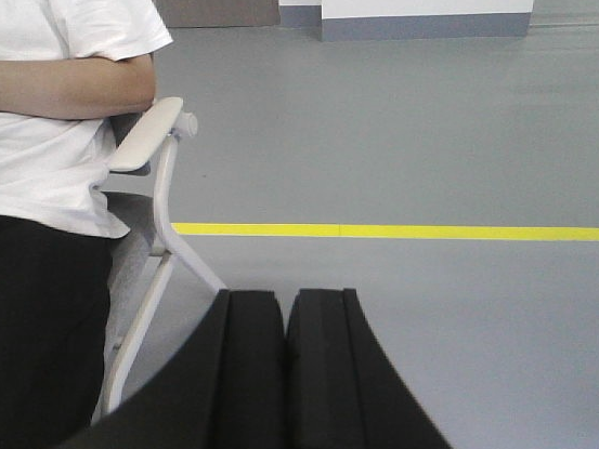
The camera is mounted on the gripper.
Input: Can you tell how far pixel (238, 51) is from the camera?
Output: In this image, the depth of pixel (238, 51) is roughly 2.68 m.
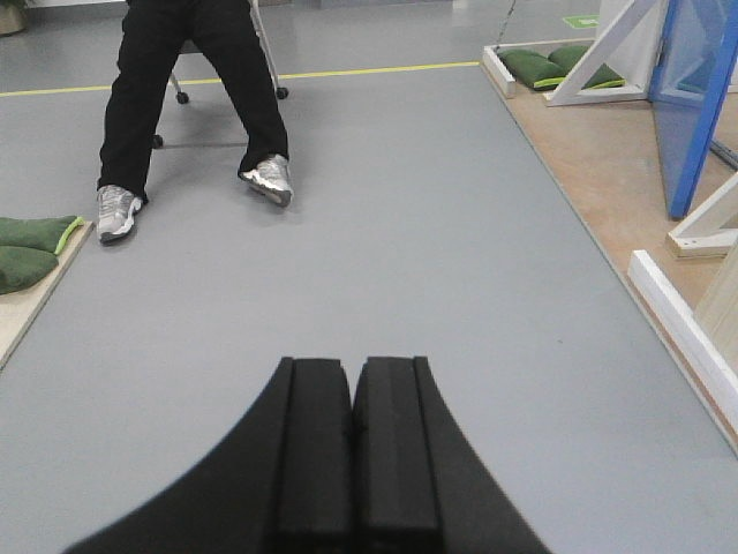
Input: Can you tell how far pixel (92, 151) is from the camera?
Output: In this image, the depth of pixel (92, 151) is roughly 2.41 m.
